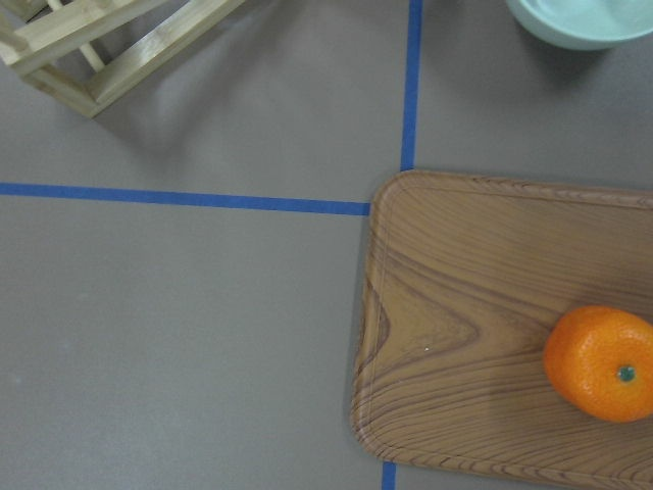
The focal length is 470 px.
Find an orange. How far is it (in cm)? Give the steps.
Position in the image: (599, 346)
Endpoints: (597, 306), (597, 417)
Size in the image = 417 − 306 = 111 px
Physical size ≈ 6.9 cm
Depth = focal length × physical size / size in the image = 470 × 6.9 / 111 = 29.2 cm
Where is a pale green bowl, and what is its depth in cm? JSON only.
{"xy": [608, 17], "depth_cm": 34.5}
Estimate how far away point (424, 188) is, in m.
0.35
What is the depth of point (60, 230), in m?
0.38
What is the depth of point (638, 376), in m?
0.28
